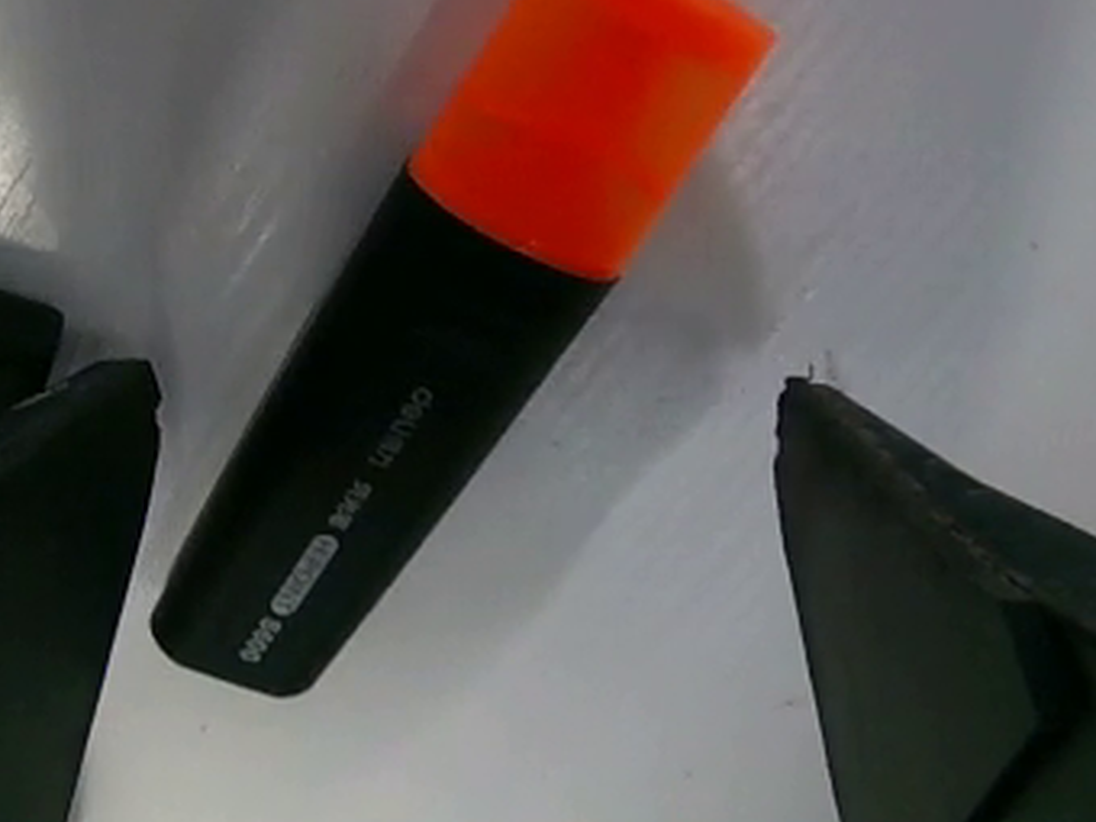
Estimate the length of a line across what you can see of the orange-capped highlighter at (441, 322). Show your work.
Physical size ≈ 2.5 cm
Endpoints: (350, 261), (538, 386)
Size in the image = sqrt((538 - 350)^2 + (386 - 261)^2) = 226 px
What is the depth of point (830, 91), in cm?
14.6
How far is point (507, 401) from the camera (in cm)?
14.2
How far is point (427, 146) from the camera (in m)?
0.136
